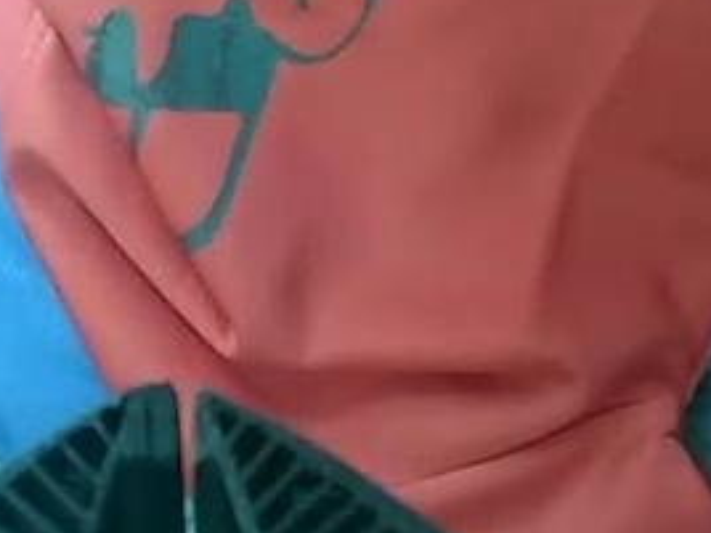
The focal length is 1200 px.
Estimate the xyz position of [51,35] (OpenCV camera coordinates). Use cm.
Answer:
(-5.7, -4.3, 21.9)

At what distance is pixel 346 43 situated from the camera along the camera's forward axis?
22.1 centimetres

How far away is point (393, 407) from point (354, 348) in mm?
14

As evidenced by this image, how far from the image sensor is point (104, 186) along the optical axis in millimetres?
216

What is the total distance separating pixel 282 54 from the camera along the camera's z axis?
21.9 cm

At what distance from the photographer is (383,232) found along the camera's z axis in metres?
0.22

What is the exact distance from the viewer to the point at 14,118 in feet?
0.73

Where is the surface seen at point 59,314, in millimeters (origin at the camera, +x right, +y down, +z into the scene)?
(-58, 9, 232)

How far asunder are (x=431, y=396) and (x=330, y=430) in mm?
20

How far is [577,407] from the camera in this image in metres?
0.22

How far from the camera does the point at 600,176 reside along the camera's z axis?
0.23 metres

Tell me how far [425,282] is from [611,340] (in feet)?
0.11

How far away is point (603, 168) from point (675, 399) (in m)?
0.04

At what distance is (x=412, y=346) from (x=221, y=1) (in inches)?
2.83

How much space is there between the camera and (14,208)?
0.23 metres

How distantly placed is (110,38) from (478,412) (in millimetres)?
95

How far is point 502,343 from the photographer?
21.5cm

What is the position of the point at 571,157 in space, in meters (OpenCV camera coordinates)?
(0.040, -0.020, 0.226)
